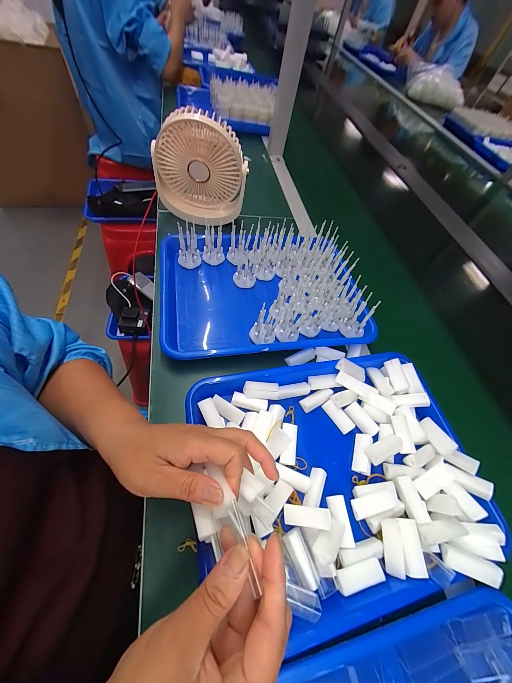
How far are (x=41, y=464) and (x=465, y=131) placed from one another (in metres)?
1.816

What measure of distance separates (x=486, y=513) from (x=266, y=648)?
28.6cm

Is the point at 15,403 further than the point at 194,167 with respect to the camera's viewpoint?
No

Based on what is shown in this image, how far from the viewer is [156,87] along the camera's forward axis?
31.32 inches

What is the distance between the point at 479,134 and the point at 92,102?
154.6 cm

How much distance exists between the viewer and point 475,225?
107.9cm

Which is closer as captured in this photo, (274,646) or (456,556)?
(274,646)

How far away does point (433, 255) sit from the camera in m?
1.169

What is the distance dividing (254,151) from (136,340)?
2.068 ft

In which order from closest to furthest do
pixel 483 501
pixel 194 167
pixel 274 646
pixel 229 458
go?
pixel 274 646, pixel 229 458, pixel 483 501, pixel 194 167

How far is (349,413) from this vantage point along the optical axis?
0.334 metres

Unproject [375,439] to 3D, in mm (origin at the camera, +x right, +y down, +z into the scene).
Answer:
(151, 123, 312)

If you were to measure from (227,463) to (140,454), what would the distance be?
0.224ft

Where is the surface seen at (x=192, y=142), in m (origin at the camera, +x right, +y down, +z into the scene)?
(-0.104, -0.327, 0.406)

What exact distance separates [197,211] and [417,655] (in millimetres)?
662

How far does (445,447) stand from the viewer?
30.5 centimetres

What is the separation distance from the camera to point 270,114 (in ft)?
2.308

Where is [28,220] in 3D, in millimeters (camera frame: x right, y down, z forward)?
(-1272, -675, 1386)

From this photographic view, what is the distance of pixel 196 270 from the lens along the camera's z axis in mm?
433

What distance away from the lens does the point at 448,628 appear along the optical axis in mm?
234

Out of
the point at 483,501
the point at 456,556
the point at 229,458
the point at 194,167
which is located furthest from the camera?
the point at 194,167

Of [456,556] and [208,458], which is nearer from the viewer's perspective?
[208,458]

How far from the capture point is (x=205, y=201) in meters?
0.491
